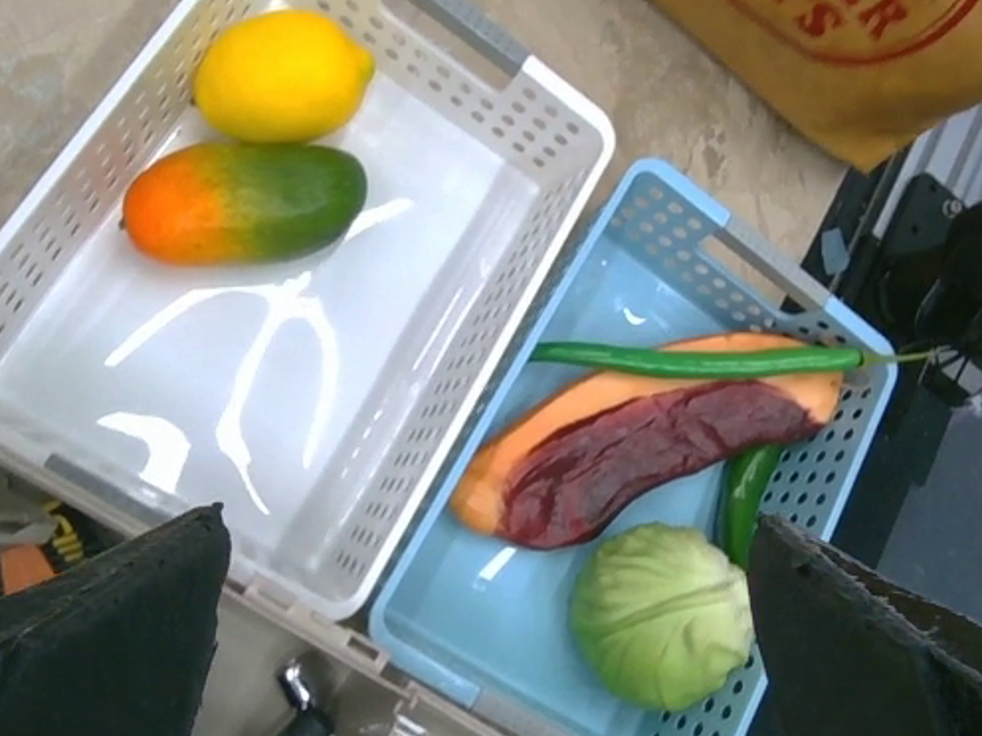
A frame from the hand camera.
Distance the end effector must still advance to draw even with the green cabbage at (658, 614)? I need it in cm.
12.4cm.
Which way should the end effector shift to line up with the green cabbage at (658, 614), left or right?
Looks like right.
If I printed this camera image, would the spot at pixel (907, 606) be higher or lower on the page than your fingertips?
In the camera image, the spot at pixel (907, 606) appears lower than the fingertips.
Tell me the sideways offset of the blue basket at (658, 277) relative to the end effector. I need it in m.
0.089m to the right.
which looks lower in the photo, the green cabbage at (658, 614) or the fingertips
The green cabbage at (658, 614) is lower in the photo.
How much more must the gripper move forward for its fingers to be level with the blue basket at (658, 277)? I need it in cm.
Approximately 33.9cm.
